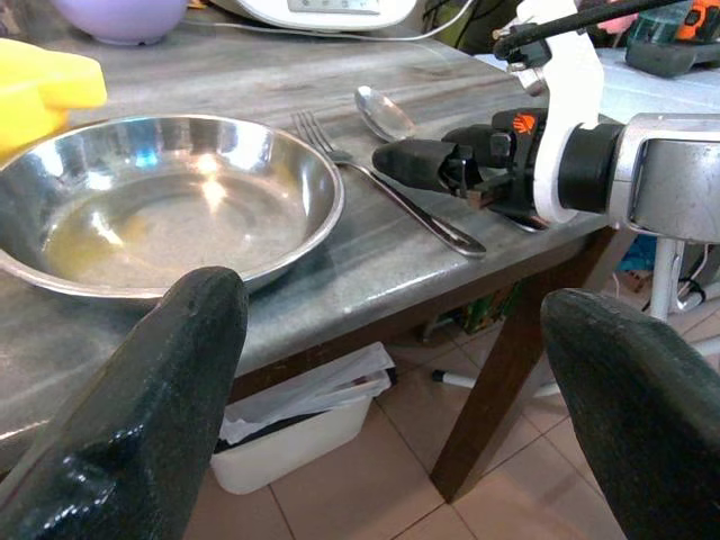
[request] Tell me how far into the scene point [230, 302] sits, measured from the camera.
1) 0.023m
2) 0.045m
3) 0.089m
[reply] 3
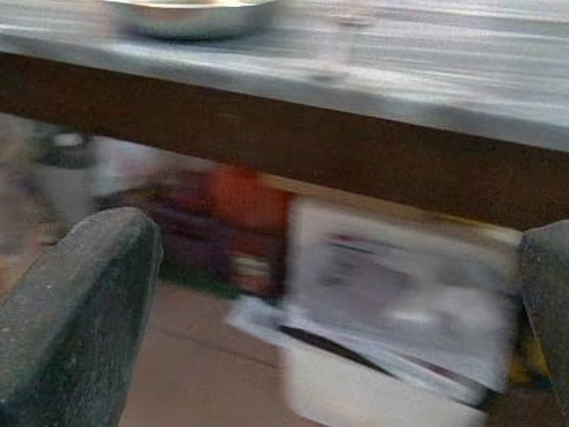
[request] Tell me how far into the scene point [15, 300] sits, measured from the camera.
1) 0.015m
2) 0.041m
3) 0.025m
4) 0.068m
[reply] 4
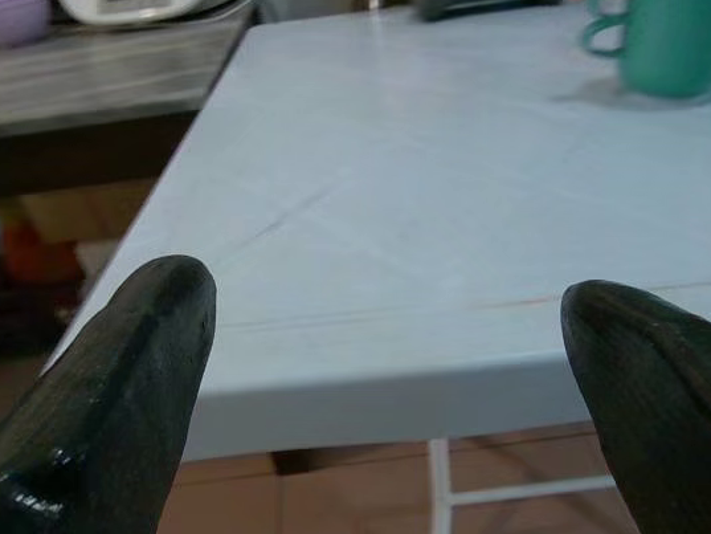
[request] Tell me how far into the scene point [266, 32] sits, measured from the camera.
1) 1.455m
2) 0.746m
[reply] 2
